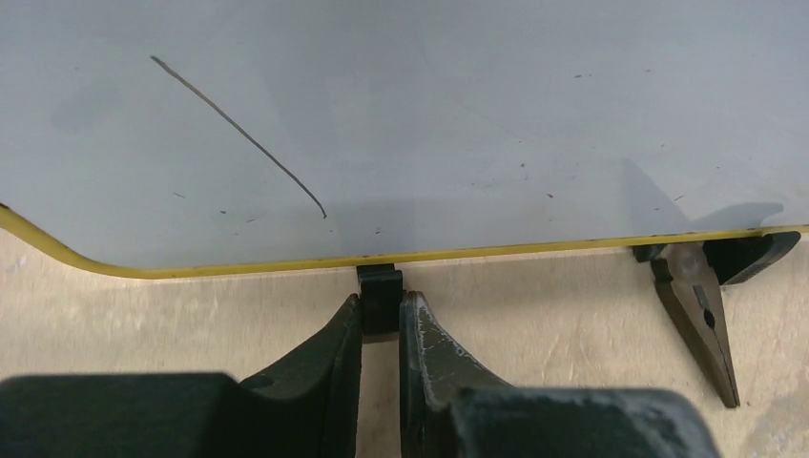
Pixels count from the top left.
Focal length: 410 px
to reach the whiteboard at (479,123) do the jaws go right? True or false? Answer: true
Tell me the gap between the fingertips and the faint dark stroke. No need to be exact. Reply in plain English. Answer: 10 cm away.
